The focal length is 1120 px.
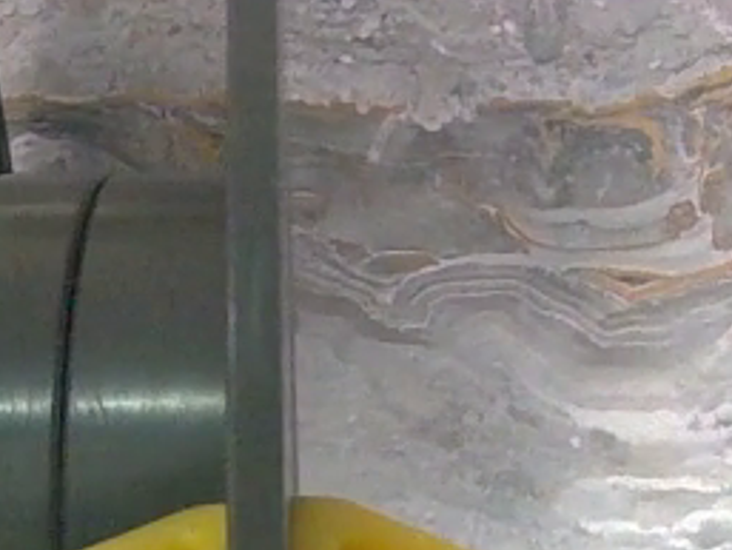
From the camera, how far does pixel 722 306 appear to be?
27.2 centimetres

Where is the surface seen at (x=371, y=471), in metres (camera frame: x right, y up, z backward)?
(0.001, -0.045, -0.269)

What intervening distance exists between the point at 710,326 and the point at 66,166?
155 millimetres

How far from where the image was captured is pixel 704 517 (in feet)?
0.90

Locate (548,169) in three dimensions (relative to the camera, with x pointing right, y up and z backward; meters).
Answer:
(0.042, 0.025, -0.267)

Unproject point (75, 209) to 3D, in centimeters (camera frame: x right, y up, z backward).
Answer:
(-3.7, 0.8, -14.1)

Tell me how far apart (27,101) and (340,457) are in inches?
4.41

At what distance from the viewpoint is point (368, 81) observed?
0.26m

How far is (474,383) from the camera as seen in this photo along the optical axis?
26.9 cm

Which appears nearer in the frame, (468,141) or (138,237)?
(138,237)

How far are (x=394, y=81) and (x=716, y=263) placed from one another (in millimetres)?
85

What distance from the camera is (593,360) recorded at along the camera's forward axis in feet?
0.89

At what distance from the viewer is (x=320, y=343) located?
0.27 metres

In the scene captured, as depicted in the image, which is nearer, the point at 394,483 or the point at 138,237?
the point at 138,237

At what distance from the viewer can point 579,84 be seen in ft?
0.88

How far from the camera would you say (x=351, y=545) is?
0.276 feet

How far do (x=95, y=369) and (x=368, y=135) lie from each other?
0.481 ft

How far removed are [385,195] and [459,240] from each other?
0.02m

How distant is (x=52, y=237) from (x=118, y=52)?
0.435 feet

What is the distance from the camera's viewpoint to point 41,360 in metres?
0.13
